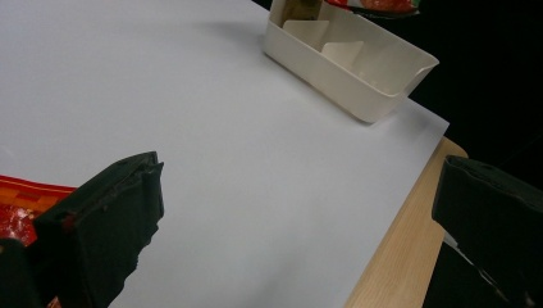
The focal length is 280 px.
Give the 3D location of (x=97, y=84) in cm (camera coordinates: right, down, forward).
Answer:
(-16.2, -6.5, 25.9)

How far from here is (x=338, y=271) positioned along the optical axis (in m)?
0.20

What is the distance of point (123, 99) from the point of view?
0.837ft

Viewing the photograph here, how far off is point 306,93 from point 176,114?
19.6 centimetres

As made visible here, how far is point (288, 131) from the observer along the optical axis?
1.005ft

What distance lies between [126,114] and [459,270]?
12.87 inches

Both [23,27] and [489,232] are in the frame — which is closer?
[489,232]

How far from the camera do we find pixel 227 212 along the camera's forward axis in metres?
0.20

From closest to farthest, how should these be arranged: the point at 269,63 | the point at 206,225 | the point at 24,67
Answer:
the point at 206,225
the point at 24,67
the point at 269,63

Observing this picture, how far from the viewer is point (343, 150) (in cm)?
31.5

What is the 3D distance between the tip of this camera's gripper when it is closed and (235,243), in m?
0.10

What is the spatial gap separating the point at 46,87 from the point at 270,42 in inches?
11.23

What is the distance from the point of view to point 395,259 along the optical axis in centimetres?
24.6

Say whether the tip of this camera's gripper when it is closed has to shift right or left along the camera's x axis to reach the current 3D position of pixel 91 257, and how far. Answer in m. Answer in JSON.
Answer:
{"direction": "left", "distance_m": 0.047}

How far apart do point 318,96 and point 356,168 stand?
0.14 metres

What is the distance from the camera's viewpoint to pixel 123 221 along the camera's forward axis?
67 mm

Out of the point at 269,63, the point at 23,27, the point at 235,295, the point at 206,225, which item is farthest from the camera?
the point at 269,63

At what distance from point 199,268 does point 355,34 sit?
1.419 feet

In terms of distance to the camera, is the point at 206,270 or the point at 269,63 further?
the point at 269,63

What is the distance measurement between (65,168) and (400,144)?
0.37 meters

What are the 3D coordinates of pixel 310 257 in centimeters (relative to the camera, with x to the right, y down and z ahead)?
(2.9, 7.5, 20.0)

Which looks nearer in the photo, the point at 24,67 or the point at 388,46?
the point at 24,67

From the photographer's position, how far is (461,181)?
0.07m

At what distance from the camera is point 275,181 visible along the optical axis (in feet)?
0.80

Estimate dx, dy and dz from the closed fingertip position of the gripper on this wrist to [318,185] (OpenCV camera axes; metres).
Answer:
(0.034, 0.023, 0.146)

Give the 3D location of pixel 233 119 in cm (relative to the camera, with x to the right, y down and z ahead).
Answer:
(-3.8, -3.5, 28.9)

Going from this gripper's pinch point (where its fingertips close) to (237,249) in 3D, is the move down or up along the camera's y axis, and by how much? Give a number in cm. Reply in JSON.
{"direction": "down", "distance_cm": 5.7}
